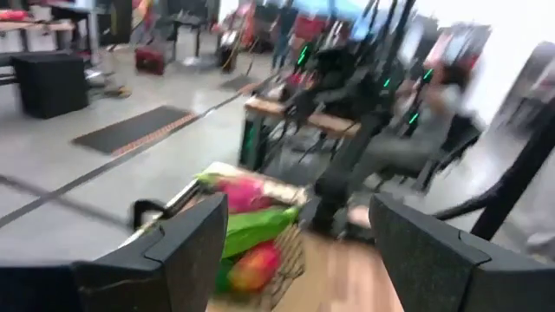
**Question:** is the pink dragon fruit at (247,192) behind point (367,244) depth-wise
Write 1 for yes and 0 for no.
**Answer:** 0

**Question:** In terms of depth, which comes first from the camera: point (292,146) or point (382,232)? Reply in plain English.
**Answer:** Going with point (382,232).

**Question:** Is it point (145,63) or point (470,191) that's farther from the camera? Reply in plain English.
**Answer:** Point (145,63) is further.

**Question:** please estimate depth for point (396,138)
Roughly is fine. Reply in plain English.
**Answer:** The camera is 1.8 m from point (396,138).

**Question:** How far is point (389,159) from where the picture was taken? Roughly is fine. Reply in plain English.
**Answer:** Estimated at 1.8 m.

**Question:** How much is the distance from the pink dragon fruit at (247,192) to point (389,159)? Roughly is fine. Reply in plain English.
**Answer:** approx 1.4 m

